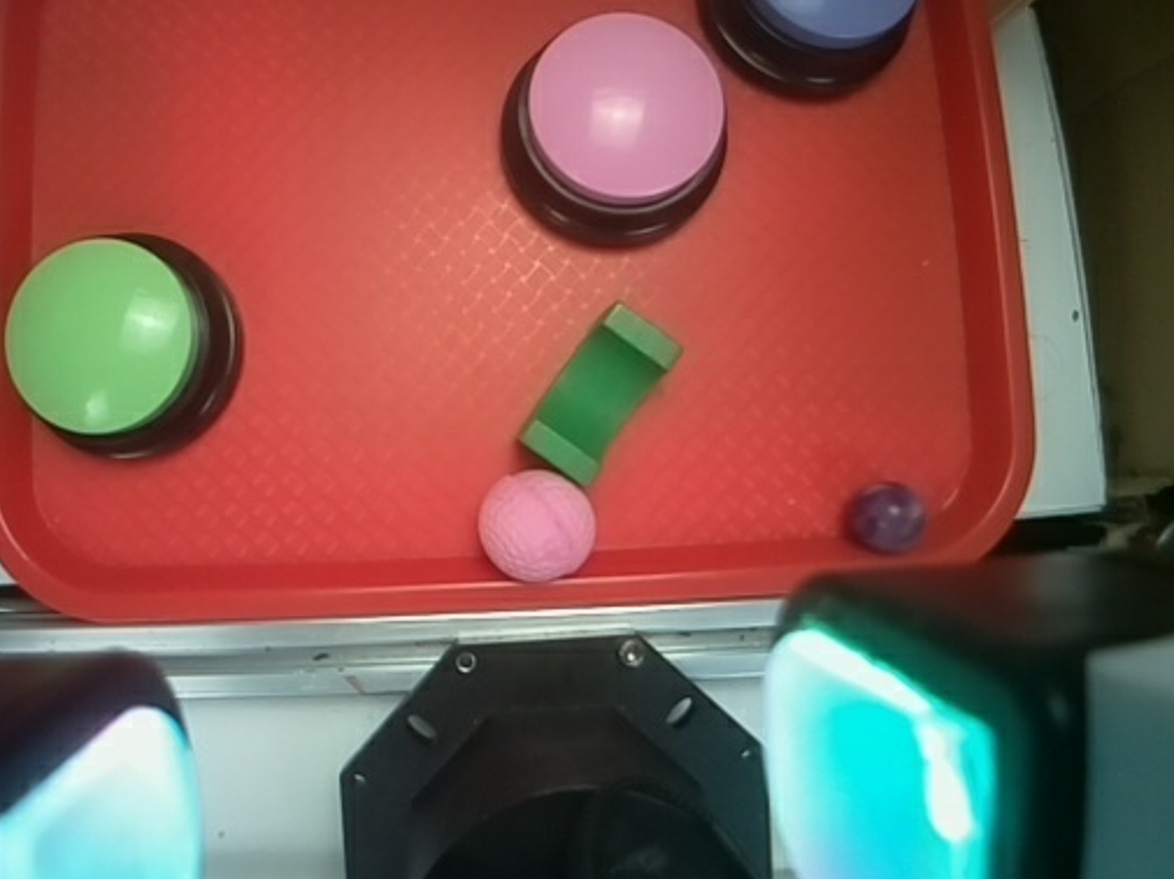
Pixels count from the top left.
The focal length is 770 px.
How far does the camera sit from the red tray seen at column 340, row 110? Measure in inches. It's roughly 12.0 inches from the lens.
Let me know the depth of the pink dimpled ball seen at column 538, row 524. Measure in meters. 0.271 meters.
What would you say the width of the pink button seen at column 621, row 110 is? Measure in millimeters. About 71 millimeters, judging by the image.
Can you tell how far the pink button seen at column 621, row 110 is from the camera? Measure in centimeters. I'd estimate 27.6 centimeters.
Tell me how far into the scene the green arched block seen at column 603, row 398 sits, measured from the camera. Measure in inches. It's about 11.2 inches away.
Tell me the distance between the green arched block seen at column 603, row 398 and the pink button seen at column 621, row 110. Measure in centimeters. Just about 10.5 centimeters.
